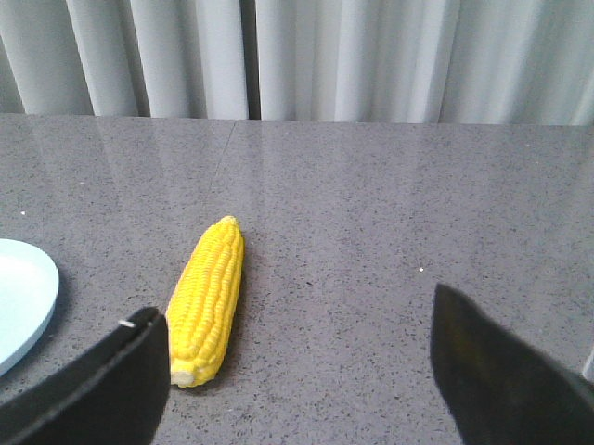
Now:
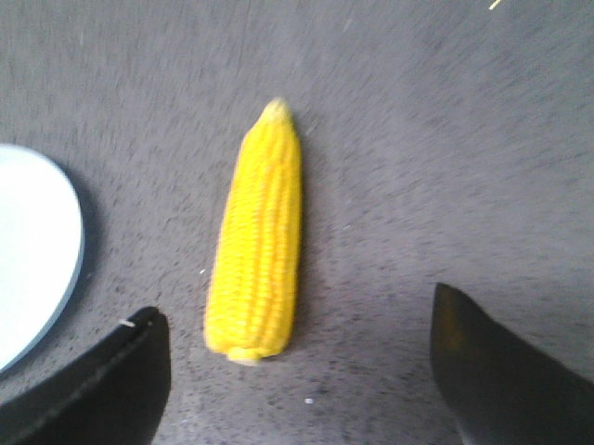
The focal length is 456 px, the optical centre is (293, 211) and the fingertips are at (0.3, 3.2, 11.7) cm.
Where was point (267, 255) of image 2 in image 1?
[211, 295]
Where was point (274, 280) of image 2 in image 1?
[215, 311]
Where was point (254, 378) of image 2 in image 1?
[186, 409]
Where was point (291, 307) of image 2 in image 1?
[226, 337]
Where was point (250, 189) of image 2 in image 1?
[203, 257]
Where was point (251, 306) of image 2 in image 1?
[195, 324]
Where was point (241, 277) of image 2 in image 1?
[189, 307]
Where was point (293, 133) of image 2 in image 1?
[240, 234]
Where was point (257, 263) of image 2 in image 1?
[203, 299]
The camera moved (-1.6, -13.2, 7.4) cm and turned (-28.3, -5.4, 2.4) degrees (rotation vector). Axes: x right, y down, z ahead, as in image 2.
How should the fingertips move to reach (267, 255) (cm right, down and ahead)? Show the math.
Same point in image 1: (211, 295)
Lens distortion: small
Corrected for the turn = (211, 295) rotated by (28.3, 5.4, -2.4) degrees = (253, 67)
Shift in y = 67 - 255 = -188 px
Pixels from centre = 67 - 211 = -144 px
Depth = (focal length * move down - pixels from centre * move ahead) / shift = (456 * (-13.2) - (-144) * 7.4) / (-188) = (-6019.2 - (-1065.6)) / (-188) = -4953.6 / (-188) = 26.3 cm
Right of the camera = (x - centre x) * depth / focal length = (267 - 293) * 26.3 / 456 = -1.5 cm
Down from the camera = (y - centre y) * depth / focal length = (255 - 211) * 26.3 / 456 = 2.5 cm
Offset = (right, down, depth) - fingertips = (-1.5, 2.5, 26.3) - (0.3, 3.2, 11.7) = (-1.8, -0.7, 14.6) cm
If I closed now, would that point be between the fingertips? no
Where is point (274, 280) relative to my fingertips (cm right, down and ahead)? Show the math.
Same point in image 1: (215, 311)
Lens distortion: small
Corrected for the turn = (215, 311) rotated by (28.3, 5.4, -2.4) degrees = (258, 83)
Shift in y = 83 - 280 = -197 px
Pixels from centre = 83 - 211 = -128 px
Depth = (focal length * move down - pixels from centre * move ahead) / shift = (456 * (-13.2) - (-128) * 7.4) / (-197) = (-6019.2 - (-947.2)) / (-197) = -5072 / (-197) = 25.7 cm
Right of the camera = (x - centre x) * depth / focal length = (274 - 293) * 25.7 / 456 = -1.1 cm
Down from the camera = (y - centre y) * depth / focal length = (280 - 211) * 25.7 / 456 = 3.9 cm
Offset = (right, down, depth) - fingertips = (-1.1, 3.9, 25.7) - (0.3, 3.2, 11.7) = (-1.4, 0.7, 14.0) cm
If I closed now, would that point be between the fingertips? no
